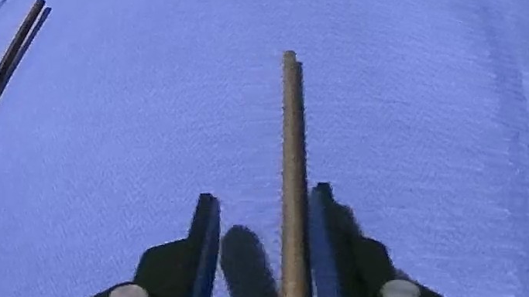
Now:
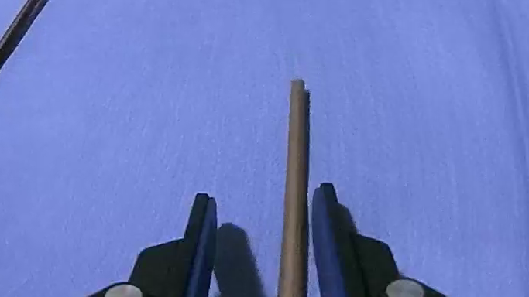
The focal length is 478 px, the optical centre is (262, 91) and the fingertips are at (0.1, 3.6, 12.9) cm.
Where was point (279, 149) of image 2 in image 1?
[276, 139]
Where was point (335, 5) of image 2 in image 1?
out of view
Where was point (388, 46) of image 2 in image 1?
[372, 21]
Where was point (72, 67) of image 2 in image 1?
[74, 72]
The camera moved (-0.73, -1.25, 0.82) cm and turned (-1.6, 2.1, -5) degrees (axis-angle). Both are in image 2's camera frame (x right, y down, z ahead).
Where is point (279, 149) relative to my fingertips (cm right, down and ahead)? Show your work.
Match in image 1: (276, 139)
Lens distortion: small
Corrected for the turn = (276, 139) rotated by (1.6, -2.1, 5) degrees = (255, 126)
Disparity in x = 255 - 279 = -24 px
Pixels from centre = 255 - 262 = -7 px
Depth = (focal length * move right - pixels from centre * move ahead) / disparity = (478 * (-0.73) - (-7) * 0.82) / (-24) = (-348.94 - (-5.74)) / (-24) = -343.2 / (-24) = 14.3 cm
Right of the camera = (x - centre x) * depth / focal length = (279 - 262) * 14.3 / 478 = 0.5 cm
Down from the camera = (y - centre y) * depth / focal length = (149 - 91) * 14.3 / 478 = 1.7 cm
Offset = (right, down, depth) - fingertips = (0.5, 1.7, 14.3) - (0.1, 3.6, 12.9) = (0.4, -1.9, 1.4) cm
Between the fingers? no
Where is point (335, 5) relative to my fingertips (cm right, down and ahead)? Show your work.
Match in image 1: out of view, so can't triangulate
Estimated depth ~ 17.4 cm
Right of the camera = (x - centre x) * depth / focal length = (335 - 262) * 17.4 / 478 = 2.7 cm
Down from the camera = (y - centre y) * depth / focal length = (5 - 91) * 17.4 / 478 = -3.1 cm
Offset = (right, down, depth) - fingertips = (2.7, -3.1, 17.4) - (0.1, 3.6, 12.9) = (2.6, -6.7, 4.5) cm
Between the fingers? no
